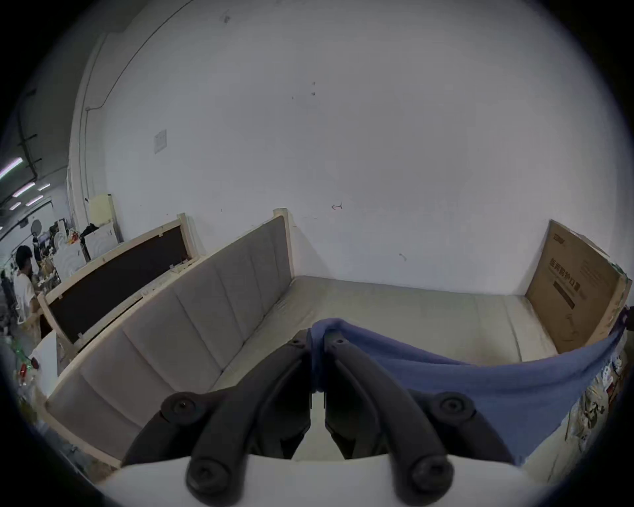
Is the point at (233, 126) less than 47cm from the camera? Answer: no
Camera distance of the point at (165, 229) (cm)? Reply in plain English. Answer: The point at (165, 229) lies at roughly 101.5cm from the camera.
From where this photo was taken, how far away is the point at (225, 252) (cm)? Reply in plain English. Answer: The point at (225, 252) sits 54.5cm from the camera.
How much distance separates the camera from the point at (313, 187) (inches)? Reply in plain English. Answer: The point at (313, 187) appears at a camera distance of 32.9in.
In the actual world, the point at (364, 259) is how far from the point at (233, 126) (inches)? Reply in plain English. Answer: Taking depth into account, the point at (364, 259) and the point at (233, 126) are 39.1in apart.
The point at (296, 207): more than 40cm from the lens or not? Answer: yes
